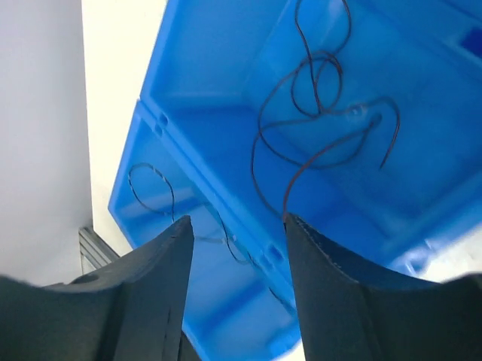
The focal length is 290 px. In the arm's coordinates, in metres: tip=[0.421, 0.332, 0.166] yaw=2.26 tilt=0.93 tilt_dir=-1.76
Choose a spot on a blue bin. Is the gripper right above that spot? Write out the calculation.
Blue bin: pixel (223, 53)
Spot straight below the gripper: (348, 176)
Error right in the image: about -0.094 m
Error up in the image: about 0.105 m
Image right, in the arm's axes = (cos(yaw), sin(yaw)) = (cos(2.26), sin(2.26)) = (-0.636, 0.772)
Image up, in the arm's axes = (-sin(yaw), cos(yaw)) = (-0.772, -0.636)
Move = error right * image right + error up * image up = -0.094 * (-0.636, 0.772) + 0.105 * (-0.772, -0.636) = (-0.021, -0.139) m
New position = tip + move = (0.421, 0.332) + (-0.021, -0.139) = (0.400, 0.193) m
Distance to move = sqrt((-0.021)^2 + (-0.139)^2) = 0.141 m
Lined up (within 0.02 m)? 0.141 >= 0.02, so no
